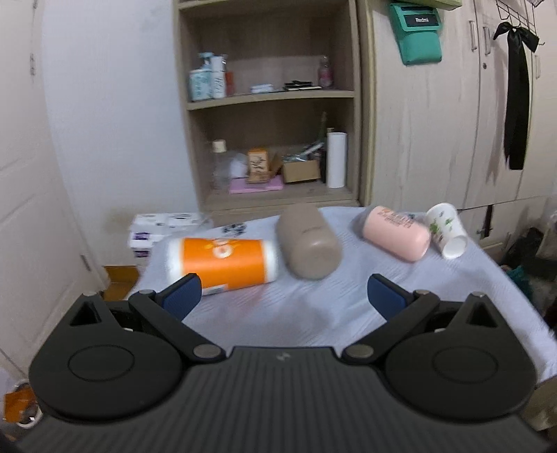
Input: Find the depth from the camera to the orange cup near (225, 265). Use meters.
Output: 0.309 m.
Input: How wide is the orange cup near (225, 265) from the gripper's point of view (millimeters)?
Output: 68 mm.
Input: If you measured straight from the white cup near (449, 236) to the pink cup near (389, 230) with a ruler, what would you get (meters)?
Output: 0.104 m.
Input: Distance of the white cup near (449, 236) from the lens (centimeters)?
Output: 34.7 cm.
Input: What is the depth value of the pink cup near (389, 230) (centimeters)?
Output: 37.2 cm.
